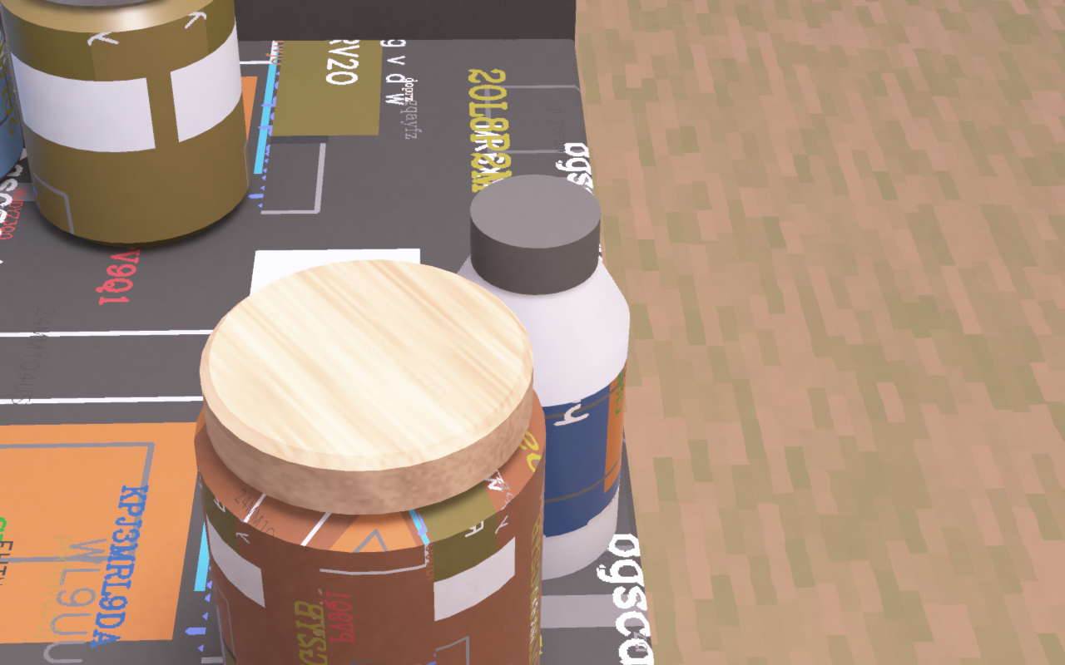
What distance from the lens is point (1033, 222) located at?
1.939m

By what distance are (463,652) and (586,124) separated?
1751mm

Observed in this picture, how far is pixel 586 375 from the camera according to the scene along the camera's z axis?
1.360 ft

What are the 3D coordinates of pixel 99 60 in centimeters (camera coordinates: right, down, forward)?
(-12.4, -7.8, 51.4)

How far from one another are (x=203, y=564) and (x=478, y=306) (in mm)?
134

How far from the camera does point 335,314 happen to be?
0.359 m

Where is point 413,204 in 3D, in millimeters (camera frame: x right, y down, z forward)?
(-39, -42, 584)

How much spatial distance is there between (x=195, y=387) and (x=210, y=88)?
94 millimetres

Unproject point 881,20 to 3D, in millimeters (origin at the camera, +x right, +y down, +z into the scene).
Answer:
(448, -401, 2295)

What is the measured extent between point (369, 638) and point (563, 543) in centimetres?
10.4

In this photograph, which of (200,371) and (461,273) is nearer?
(200,371)

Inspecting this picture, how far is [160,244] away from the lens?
0.563m

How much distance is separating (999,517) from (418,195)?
3.623 ft

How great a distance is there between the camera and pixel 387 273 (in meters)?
0.370

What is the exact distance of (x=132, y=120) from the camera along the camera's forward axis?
0.527 metres

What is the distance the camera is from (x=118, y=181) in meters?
0.539

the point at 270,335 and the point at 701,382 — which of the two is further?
the point at 701,382

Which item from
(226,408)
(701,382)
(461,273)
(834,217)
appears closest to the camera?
(226,408)

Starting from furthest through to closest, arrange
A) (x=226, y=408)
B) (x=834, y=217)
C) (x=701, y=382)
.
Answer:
(x=834, y=217) → (x=701, y=382) → (x=226, y=408)

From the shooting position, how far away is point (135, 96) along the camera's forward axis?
1.715 feet

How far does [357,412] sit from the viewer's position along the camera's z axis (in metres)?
0.335

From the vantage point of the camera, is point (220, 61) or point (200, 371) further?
point (220, 61)

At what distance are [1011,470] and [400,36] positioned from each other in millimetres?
989
